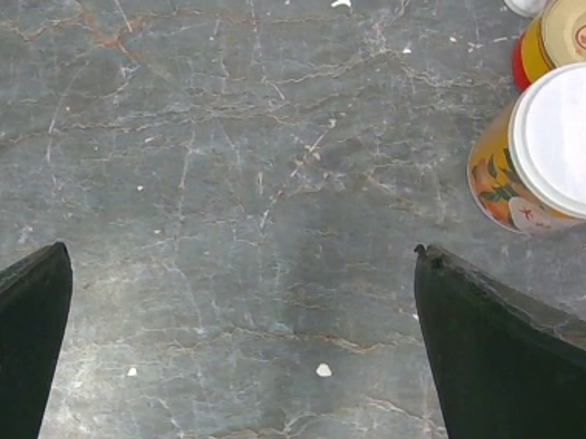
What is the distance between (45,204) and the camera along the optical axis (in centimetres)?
32.1

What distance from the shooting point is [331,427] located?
0.307 metres

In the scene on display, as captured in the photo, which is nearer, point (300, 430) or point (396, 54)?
point (300, 430)

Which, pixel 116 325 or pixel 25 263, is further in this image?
pixel 116 325

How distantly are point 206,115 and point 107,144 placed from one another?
5.7 cm

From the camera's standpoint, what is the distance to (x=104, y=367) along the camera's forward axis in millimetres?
308

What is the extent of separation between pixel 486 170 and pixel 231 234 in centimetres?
13.1

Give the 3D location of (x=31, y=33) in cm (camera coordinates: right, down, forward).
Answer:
(-15.2, -10.8, 33.5)

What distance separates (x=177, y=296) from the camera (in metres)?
0.315

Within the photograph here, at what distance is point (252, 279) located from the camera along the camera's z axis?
0.317 metres

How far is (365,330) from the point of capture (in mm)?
314

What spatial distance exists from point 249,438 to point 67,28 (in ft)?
0.812

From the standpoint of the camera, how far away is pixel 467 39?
1.112 ft

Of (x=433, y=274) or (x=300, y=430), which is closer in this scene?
(x=433, y=274)

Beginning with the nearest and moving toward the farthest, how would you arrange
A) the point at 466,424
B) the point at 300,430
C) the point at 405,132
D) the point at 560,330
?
1. the point at 560,330
2. the point at 466,424
3. the point at 300,430
4. the point at 405,132

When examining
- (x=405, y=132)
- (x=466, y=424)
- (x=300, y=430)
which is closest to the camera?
(x=466, y=424)

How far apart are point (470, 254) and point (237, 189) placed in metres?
0.127

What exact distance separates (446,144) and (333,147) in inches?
2.38

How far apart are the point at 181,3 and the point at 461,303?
0.909ft

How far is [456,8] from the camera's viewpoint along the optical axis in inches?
13.45

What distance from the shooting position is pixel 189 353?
31.0cm

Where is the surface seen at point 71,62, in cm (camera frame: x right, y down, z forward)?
(-12.6, -9.0, 33.3)

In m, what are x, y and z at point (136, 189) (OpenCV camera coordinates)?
(-0.085, -0.016, 0.323)
